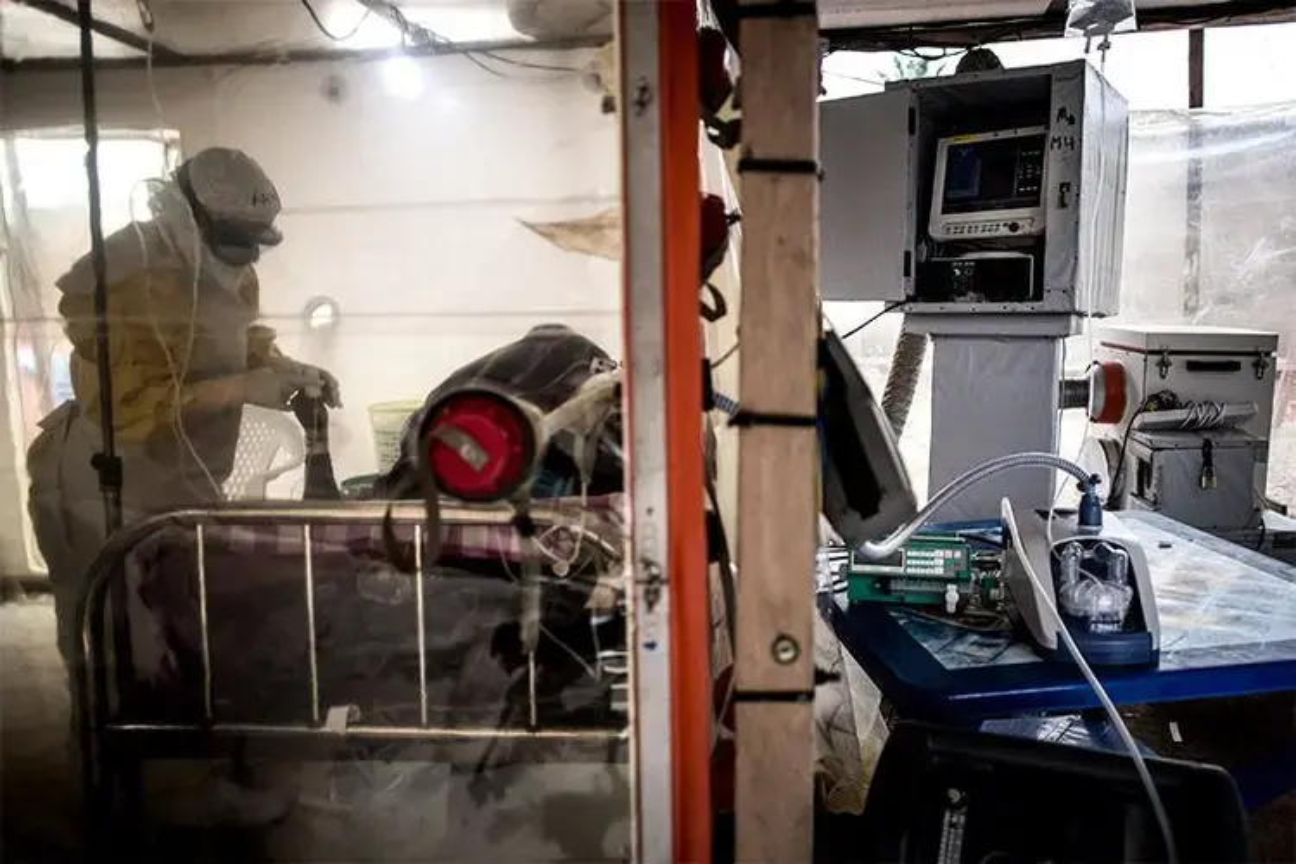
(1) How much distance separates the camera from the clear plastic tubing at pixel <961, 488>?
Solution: It's roughly 1.90 meters from the lens.
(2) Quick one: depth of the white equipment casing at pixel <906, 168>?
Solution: Its depth is about 3.09 meters.
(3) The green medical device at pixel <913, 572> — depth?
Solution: Roughly 2.08 meters.
